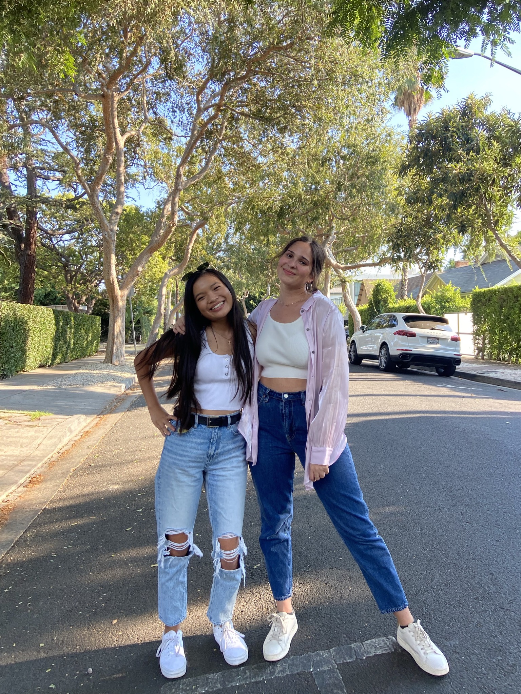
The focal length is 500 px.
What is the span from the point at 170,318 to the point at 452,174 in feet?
92.3

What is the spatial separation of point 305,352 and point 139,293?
37.2m

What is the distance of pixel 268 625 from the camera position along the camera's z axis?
2.56 metres

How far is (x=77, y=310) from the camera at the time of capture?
32.4 metres

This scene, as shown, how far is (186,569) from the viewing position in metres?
2.31

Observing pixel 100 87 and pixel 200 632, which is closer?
pixel 200 632

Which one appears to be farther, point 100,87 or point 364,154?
point 364,154

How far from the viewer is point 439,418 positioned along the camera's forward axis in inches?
299

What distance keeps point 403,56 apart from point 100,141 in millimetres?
14100

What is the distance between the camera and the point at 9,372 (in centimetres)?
1311

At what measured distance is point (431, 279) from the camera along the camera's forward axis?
3678cm

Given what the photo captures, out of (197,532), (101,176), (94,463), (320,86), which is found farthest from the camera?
(101,176)

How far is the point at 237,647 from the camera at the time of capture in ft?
7.47

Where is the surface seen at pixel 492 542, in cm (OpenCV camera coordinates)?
(161, 135, 344)

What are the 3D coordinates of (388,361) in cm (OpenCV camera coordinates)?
(372, 41, 1440)

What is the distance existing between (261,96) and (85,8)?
30.2ft

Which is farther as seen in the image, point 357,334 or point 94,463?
point 357,334

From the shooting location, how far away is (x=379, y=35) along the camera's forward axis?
407 cm

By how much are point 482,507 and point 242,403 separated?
2.76 meters

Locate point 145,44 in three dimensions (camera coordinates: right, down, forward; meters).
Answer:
(-2.76, -7.26, 11.91)

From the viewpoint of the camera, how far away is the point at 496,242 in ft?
59.1

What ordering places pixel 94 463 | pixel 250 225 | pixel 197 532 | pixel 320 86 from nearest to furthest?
pixel 197 532 → pixel 94 463 → pixel 320 86 → pixel 250 225

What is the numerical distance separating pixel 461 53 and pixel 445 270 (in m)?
44.3
